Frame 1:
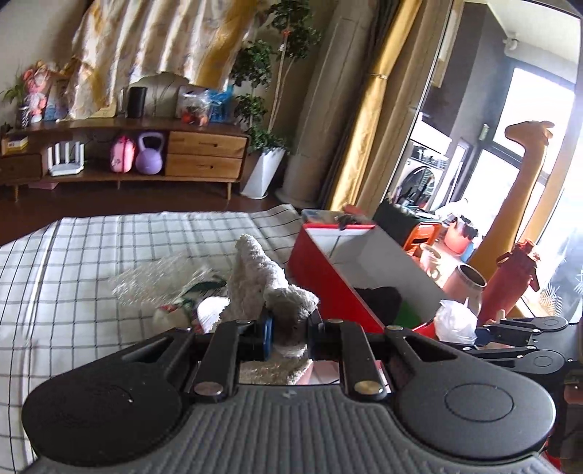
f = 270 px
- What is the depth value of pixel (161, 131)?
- Approximately 4.7 ft.
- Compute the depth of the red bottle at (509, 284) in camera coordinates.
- Approximately 1.6 ft.
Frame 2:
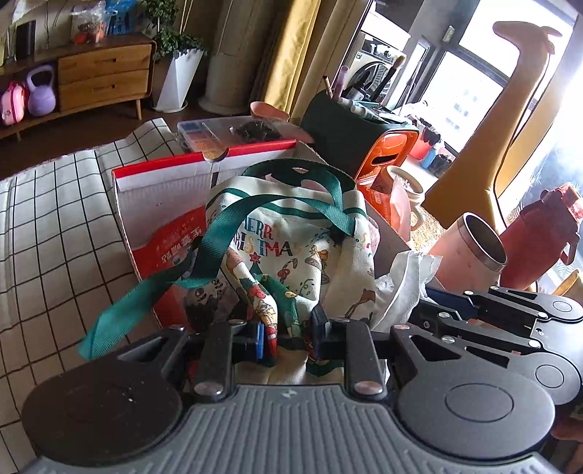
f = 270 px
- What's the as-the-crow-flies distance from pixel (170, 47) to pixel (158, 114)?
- Approximately 1.4 ft.
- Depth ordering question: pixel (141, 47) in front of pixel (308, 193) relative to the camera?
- No.
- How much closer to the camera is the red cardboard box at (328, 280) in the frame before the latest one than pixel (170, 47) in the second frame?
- 2.0 ft.
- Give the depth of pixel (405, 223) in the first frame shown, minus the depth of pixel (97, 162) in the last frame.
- 1.1 ft.
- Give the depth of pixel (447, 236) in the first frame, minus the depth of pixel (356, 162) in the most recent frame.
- 7.1 ft.
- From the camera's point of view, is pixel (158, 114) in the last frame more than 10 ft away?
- No.
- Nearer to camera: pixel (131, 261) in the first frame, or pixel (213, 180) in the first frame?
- Pixel (131, 261) in the first frame.
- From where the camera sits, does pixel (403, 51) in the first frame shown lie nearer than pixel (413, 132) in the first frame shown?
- Yes.
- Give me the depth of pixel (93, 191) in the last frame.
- Approximately 1.0 ft.
